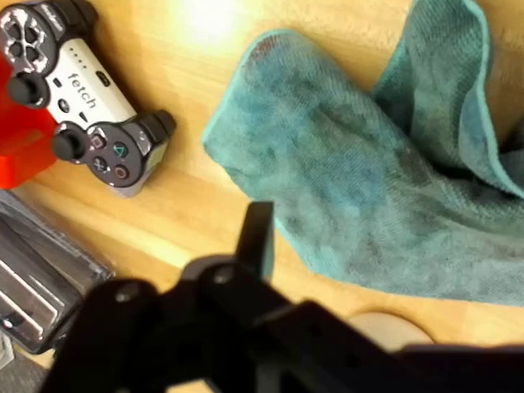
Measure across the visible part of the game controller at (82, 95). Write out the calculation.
Actual size ≈ 13.5 cm
Edges: (17, 3), (145, 182)
Size in the image = √((145 - 17)² + (182 - 3)²) = 220 px
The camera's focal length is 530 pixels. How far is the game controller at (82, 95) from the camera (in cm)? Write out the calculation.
Depth = focal length · actual size / size in the image = 530 · 13.5 / 220 = 32.5 cm
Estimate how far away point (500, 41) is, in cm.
25.1
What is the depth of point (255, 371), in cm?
9.7
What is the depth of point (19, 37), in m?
0.335
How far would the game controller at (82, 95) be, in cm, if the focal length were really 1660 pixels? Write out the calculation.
Depth = focal length · actual size / size in the image = 1660 · 13.5 / 220 = 101.9 cm
